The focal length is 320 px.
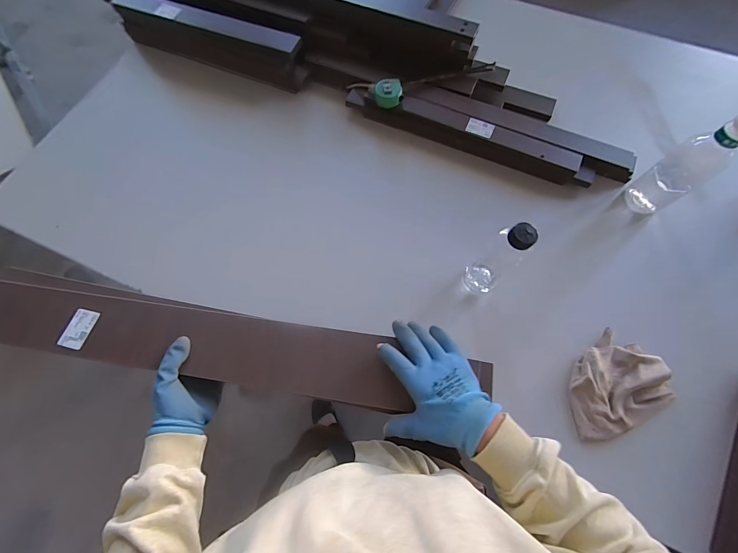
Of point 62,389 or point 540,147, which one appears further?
point 62,389

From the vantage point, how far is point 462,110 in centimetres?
80.2

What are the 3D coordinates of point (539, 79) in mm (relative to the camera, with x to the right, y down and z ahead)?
(593, -689, 1124)

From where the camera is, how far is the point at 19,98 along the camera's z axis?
5.866 ft

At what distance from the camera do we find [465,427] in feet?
1.221

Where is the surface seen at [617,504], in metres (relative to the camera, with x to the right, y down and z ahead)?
(0.254, 0.233, 0.329)

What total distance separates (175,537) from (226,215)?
0.675 metres

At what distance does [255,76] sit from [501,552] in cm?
105.7

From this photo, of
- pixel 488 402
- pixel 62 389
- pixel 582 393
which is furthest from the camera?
pixel 62 389

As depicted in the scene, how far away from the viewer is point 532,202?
2.509 feet

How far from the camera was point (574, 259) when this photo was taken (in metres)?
0.753

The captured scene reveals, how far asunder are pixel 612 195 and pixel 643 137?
1.053ft

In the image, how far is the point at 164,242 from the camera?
2.604 ft

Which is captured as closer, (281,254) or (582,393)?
(582,393)

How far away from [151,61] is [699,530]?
1639mm

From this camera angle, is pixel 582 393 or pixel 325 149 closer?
pixel 582 393

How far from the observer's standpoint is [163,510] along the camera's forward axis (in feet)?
1.172

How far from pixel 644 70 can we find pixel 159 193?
54.40 inches

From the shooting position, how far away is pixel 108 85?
86.6 cm

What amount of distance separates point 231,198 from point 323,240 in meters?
0.260

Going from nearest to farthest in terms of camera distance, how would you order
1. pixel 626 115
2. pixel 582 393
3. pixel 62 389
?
pixel 582 393, pixel 626 115, pixel 62 389

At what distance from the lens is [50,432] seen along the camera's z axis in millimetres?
1365

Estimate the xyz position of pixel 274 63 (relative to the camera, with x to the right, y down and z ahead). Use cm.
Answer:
(-24.9, -56.1, 84.5)
